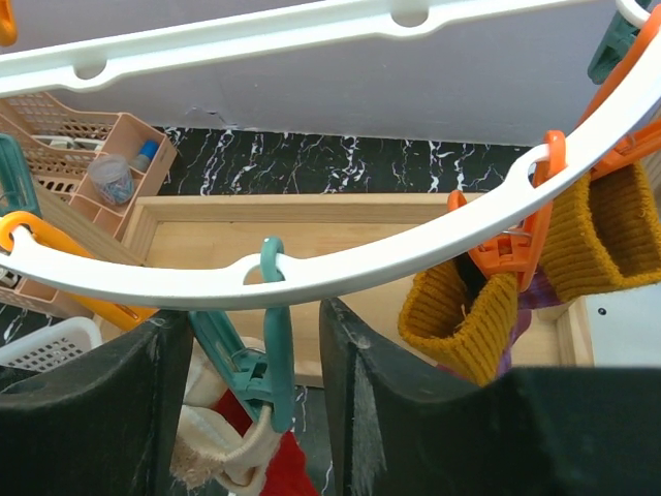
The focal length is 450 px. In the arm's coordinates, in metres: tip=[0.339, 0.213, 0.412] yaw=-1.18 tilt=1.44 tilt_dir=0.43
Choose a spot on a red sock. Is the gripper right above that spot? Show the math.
Red sock: pixel (223, 446)
Spot straight below the gripper: (369, 457)
Gap right in the image ≈ -0.015 m
Gap up in the image ≈ -0.040 m (measured in the arm's xy plane; from this camera angle, the point appears above the landing spot)
Image right, in the arm's axes = (cos(yaw), sin(yaw)) = (cos(-1.18), sin(-1.18)) = (0.381, -0.925)
Image up, in the arm's axes = (-sin(yaw), cos(yaw)) = (0.925, 0.381)
Move = gap right * image right + gap up * image up = -0.015 * (0.381, -0.925) + (-0.040) * (0.925, 0.381) = (-0.043, -0.001) m
Goal = tip + move = (0.339, 0.213) + (-0.043, -0.001) = (0.296, 0.212) m
Length of the move = sqrt((-0.043)^2 + (-0.001)^2) = 0.043 m
Lined up (within 0.02 m)? 0.043 >= 0.02, so no
